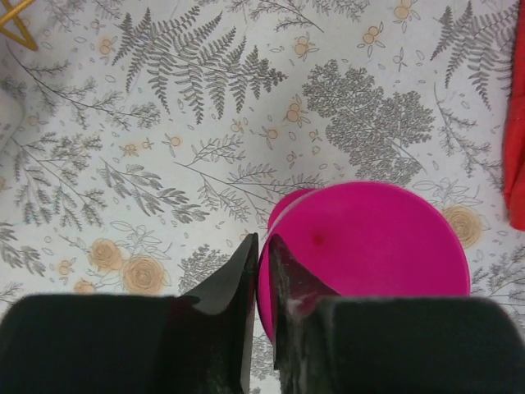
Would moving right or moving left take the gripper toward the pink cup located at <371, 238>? right
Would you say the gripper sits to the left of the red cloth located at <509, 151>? yep
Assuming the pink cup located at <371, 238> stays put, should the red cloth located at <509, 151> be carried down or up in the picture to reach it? down
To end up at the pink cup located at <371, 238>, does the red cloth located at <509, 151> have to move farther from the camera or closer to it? closer
